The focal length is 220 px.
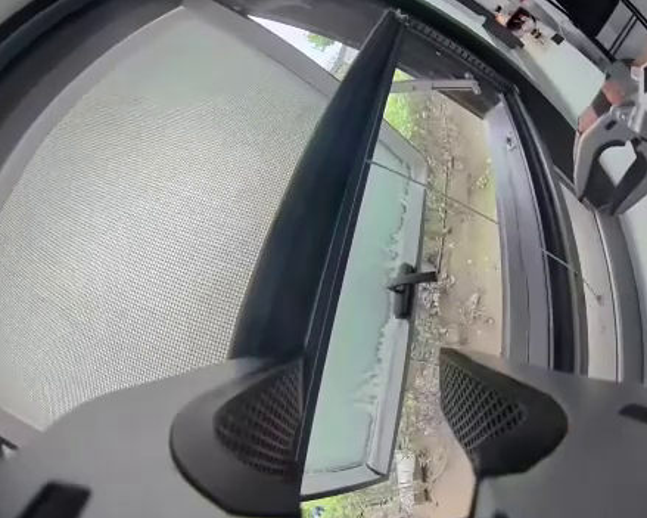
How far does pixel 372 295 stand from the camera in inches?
17.46

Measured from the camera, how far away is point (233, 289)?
12.82 inches

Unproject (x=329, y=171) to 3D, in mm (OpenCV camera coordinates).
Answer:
(2, -54, 134)

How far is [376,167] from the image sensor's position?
0.51m

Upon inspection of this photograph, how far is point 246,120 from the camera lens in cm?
36.8

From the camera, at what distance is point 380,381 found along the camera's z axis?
1.358 feet

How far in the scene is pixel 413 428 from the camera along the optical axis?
1251mm

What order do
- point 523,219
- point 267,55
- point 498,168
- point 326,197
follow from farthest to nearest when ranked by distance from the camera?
1. point 267,55
2. point 498,168
3. point 523,219
4. point 326,197

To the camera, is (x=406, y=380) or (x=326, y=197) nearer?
(x=326, y=197)

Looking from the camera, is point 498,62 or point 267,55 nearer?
point 498,62

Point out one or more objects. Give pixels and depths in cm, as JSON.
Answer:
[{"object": "bar", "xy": [335, 208], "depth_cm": 13.4}]

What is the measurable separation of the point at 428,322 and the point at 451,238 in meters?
0.72

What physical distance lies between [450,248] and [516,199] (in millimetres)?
1508

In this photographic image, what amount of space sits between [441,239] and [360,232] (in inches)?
60.50

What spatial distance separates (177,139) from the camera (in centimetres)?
30.6

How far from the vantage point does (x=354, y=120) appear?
0.473 ft

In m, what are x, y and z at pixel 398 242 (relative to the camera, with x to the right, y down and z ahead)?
(0.177, -0.038, 0.505)

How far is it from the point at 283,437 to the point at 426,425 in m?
1.67
